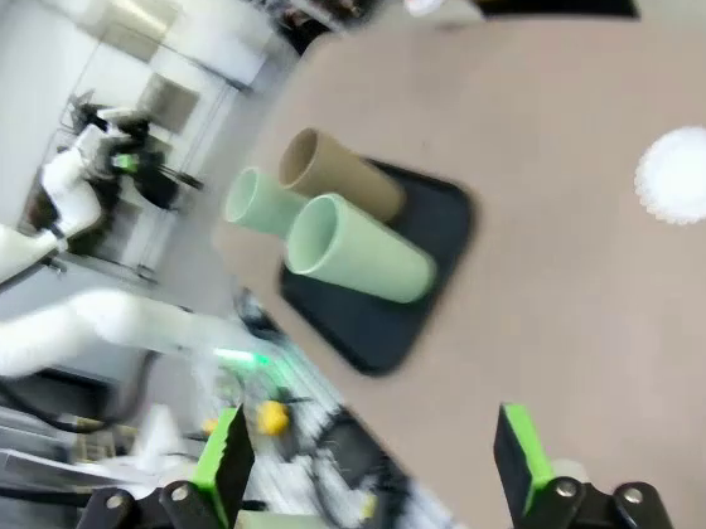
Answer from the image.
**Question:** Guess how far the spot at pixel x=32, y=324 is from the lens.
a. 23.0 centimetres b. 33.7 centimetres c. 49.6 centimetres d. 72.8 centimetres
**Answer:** d. 72.8 centimetres

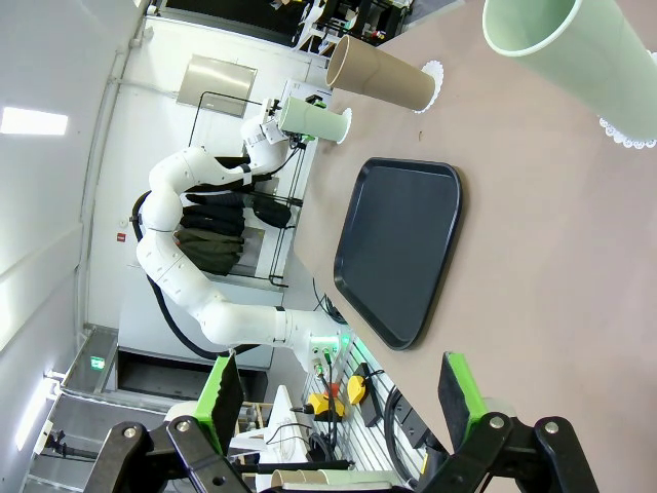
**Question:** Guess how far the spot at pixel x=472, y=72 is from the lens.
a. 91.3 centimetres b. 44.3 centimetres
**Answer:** b. 44.3 centimetres

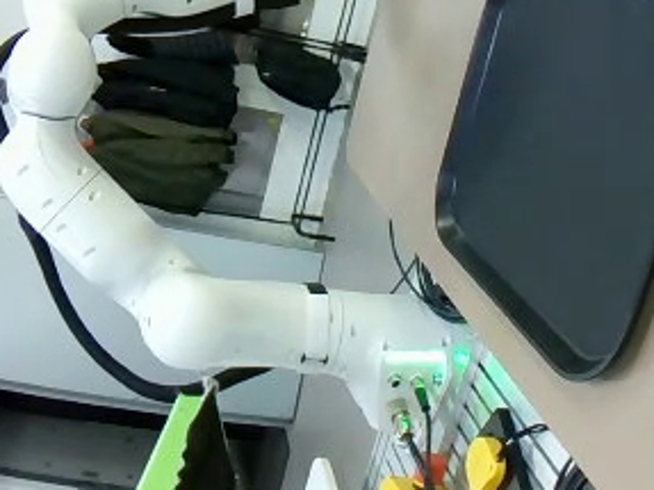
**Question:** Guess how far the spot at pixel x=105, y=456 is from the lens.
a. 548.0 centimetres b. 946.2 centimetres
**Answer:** a. 548.0 centimetres

